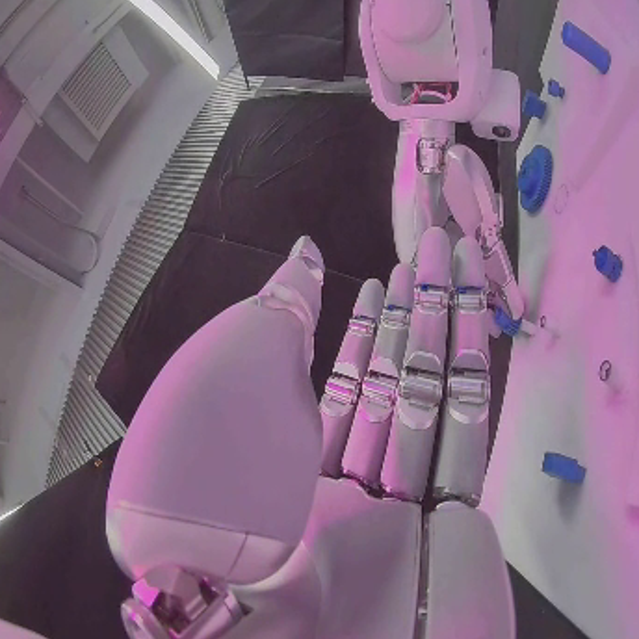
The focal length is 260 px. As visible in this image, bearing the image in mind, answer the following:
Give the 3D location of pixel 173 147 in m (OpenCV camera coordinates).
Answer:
(-0.905, -0.896, 1.303)

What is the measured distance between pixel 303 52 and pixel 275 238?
834mm

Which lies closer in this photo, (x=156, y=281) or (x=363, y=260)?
(x=363, y=260)

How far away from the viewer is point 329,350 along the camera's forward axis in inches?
28.23

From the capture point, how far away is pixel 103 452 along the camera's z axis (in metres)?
0.685

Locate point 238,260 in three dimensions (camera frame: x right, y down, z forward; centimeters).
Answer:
(-29.2, -17.4, 88.0)

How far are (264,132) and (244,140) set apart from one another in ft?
0.358

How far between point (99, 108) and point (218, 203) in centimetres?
120.3

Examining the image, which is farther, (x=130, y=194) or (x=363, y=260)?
(x=130, y=194)

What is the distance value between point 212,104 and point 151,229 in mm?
789

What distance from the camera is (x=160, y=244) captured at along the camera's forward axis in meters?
1.049

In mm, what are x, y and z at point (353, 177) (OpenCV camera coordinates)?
(132, -417, 876)

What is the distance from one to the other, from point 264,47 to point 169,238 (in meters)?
0.925

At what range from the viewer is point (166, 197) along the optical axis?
114.8 cm

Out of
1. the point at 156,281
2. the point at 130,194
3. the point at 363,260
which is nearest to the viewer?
the point at 363,260

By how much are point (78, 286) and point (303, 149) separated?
4.879ft

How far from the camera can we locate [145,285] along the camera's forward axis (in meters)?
0.997

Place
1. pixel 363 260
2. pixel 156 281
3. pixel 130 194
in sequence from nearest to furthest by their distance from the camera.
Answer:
pixel 363 260
pixel 156 281
pixel 130 194

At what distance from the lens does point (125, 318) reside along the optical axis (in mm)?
980

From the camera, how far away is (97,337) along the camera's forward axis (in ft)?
3.327

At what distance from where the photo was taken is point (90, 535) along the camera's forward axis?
1.567 feet

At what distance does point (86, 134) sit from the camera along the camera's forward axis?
3.361 ft
